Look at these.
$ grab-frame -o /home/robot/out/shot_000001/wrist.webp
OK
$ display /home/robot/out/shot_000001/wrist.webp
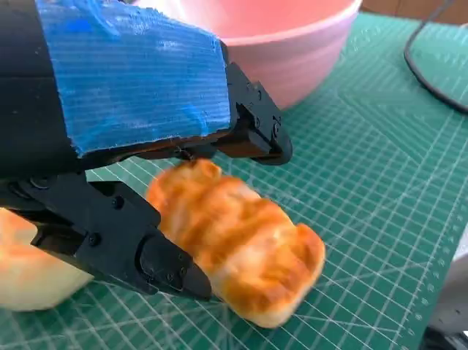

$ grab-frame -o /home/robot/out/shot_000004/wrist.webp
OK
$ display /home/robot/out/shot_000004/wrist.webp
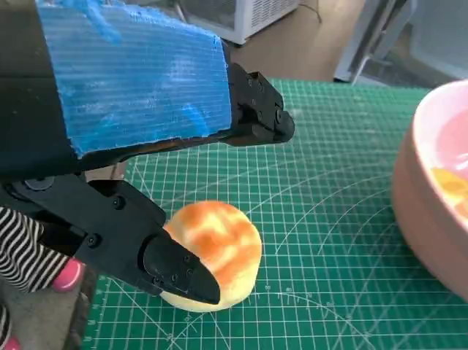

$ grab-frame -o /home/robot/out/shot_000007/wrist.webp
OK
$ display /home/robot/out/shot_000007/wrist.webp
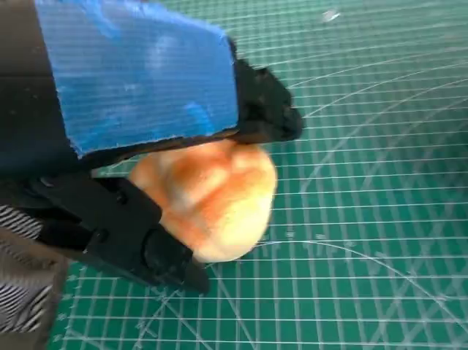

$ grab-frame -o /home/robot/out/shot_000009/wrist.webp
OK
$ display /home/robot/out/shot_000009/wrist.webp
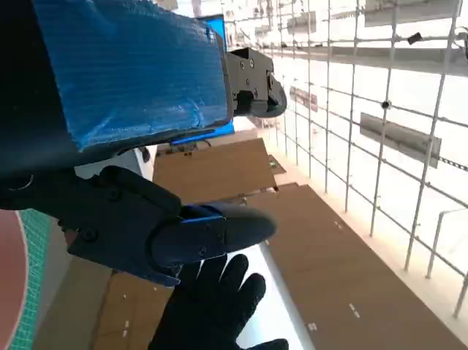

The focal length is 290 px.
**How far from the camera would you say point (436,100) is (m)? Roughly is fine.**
The camera is separated from point (436,100) by 2.22 meters.

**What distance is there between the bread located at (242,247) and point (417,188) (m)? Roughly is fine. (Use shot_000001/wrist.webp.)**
The Euclidean distance from the bread located at (242,247) to point (417,188) measures 0.14 meters.

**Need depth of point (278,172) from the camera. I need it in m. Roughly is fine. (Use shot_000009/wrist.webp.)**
The distance from the camera to point (278,172) is 4.50 meters.

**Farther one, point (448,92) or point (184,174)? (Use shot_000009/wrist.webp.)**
Of the pair point (448,92) and point (184,174), the one farther out is point (184,174).

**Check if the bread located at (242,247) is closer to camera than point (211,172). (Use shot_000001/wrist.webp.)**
Yes.

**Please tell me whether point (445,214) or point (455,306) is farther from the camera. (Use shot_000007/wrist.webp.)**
Comparing point (455,306) and point (445,214), the more distant object is point (445,214).

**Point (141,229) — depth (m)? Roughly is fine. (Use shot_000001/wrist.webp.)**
Judging by eye, point (141,229) is 0.09 meters from the camera.

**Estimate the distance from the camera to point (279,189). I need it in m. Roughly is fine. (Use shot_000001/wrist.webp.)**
Looking through the camera, point (279,189) is about 0.21 meters away.

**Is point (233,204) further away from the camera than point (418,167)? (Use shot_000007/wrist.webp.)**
No.

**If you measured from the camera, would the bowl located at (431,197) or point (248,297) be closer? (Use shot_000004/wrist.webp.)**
Of the bowl located at (431,197) and point (248,297), nearest the camera position is the bowl located at (431,197).

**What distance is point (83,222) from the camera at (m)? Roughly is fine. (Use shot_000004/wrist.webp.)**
Point (83,222) lies at roughly 0.07 meters from the camera.

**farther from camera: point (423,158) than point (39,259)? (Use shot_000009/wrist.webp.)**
Yes.

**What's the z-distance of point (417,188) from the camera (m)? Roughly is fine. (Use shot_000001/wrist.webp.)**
The distance from the camera to point (417,188) is 0.20 meters.

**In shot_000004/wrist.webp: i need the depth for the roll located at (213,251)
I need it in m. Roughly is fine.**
From where the picture was taken, the roll located at (213,251) is about 0.17 meters away.

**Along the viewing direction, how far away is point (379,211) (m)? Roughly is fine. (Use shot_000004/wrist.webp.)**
Relative to the camera, point (379,211) sits at a depth of 0.26 meters.

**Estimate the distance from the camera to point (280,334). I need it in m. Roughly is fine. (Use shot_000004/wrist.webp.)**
The distance from the camera to point (280,334) is 0.20 meters.

